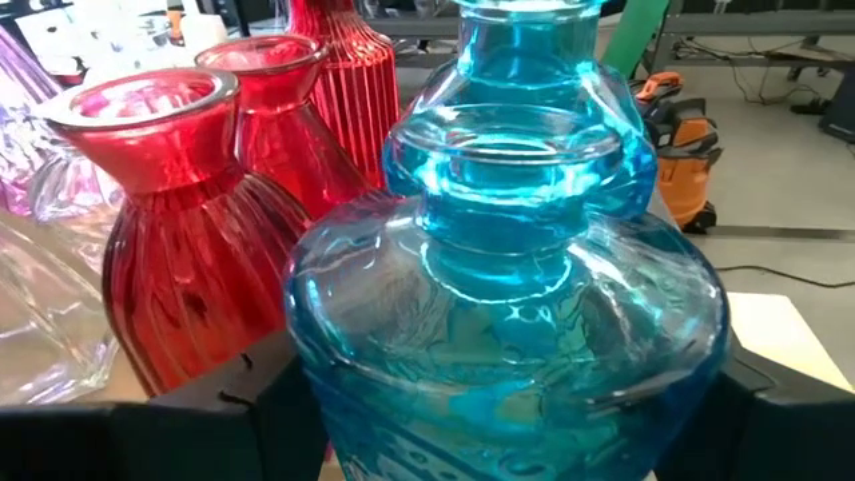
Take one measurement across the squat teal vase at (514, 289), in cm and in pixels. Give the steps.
Physical size ~ 7.4 cm
Edges: (286, 289), (722, 289)
Apparent size = 722 - 286 = 436 px
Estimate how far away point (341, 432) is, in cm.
7.4
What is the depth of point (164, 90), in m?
0.098
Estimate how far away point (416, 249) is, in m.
0.074
